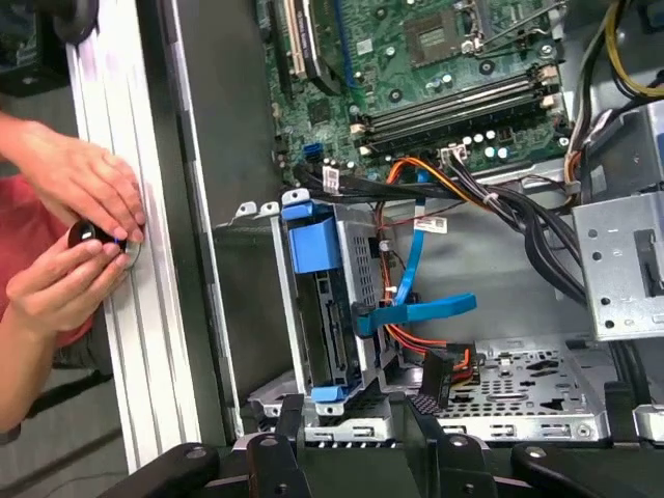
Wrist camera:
Q: Quick sanity check: the point at (46, 122) more than 800 mm out from the camera? Return JSON.
A: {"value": true}
Q: Can you estimate how far the disk at (324, 332) is from the point at (391, 267)? I need it in millimetres. Return JSON.
A: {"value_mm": 105}
Q: Let me check the distance from the point at (372, 393) to the point at (94, 92). I need it in millimetres. Return JSON.
A: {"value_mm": 509}
